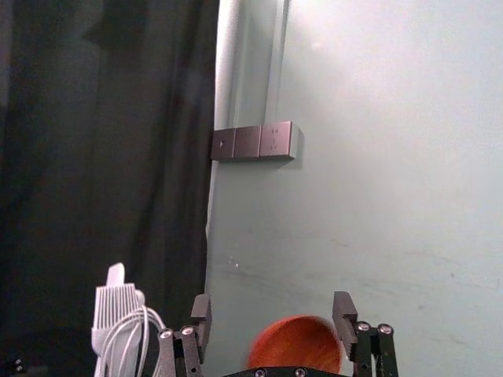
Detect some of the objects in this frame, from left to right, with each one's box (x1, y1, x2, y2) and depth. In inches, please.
black curtain: [0, 0, 218, 375]; 30.4 in
white cable: [101, 306, 165, 377]; 8.6 in

